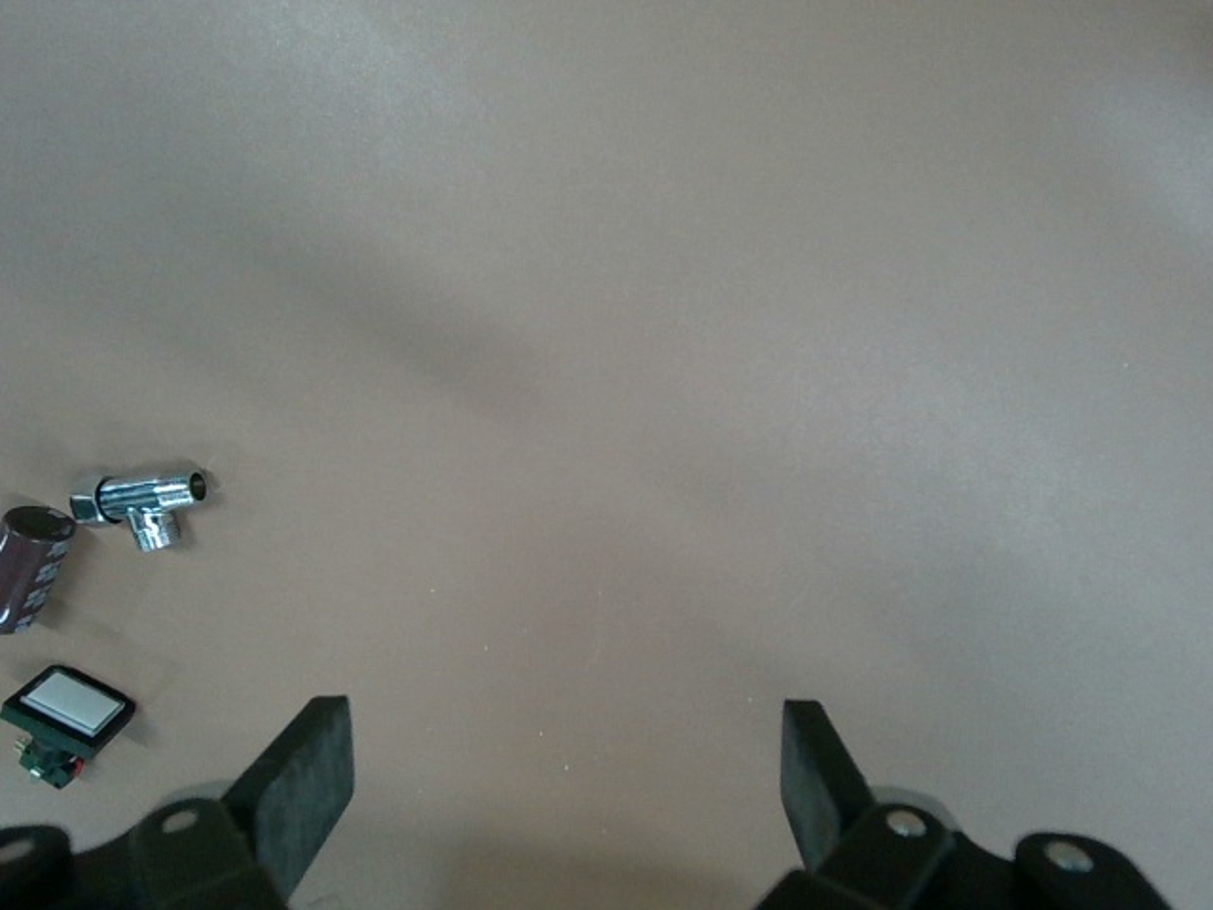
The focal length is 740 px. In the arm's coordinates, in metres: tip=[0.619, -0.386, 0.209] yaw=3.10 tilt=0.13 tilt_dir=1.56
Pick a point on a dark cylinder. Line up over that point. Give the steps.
Dark cylinder: at (35, 531)
Spot straight below the gripper: (590, 494)
Error right in the picture ~ -0.274 m
Error up in the picture ~ -0.008 m
Picture right, in the arm's axes = (cos(yaw), sin(yaw)) = (cos(3.10), sin(3.10)) = (-0.999, 0.042)
Picture up, in the arm's axes = (-sin(yaw), cos(yaw)) = (-0.042, -0.999)
Move = error right * picture right + error up * picture up = -0.274 * (-0.999, 0.042) + (-0.008) * (-0.042, -0.999) = (0.274, -0.004) m
New position = tip + move = (0.619, -0.386) + (0.274, -0.004) = (0.893, -0.390) m
Length of the move = sqrt(0.274**2 + (-0.004)**2) = 0.274 m
Lined up to begin with (within 0.02 m)? 0.274 >= 0.02, so no
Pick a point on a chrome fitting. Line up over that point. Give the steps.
Chrome fitting: at (103, 501)
Spot straight below the gripper: (590, 494)
Error right in the picture ~ -0.237 m
Error up in the picture ~ 0.007 m
Picture right, in the arm's axes = (cos(yaw), sin(yaw)) = (cos(3.10), sin(3.10)) = (-0.999, 0.042)
Picture up, in the arm's axes = (-sin(yaw), cos(yaw)) = (-0.042, -0.999)
Move = error right * picture right + error up * picture up = -0.237 * (-0.999, 0.042) + 0.007 * (-0.042, -0.999) = (0.236, -0.017) m
New position = tip + move = (0.619, -0.386) + (0.236, -0.017) = (0.855, -0.403) m
Length of the move = sqrt(0.236**2 + (-0.017)**2) = 0.237 m
Lined up to begin with (within 0.02 m)? 0.237 >= 0.02, so no
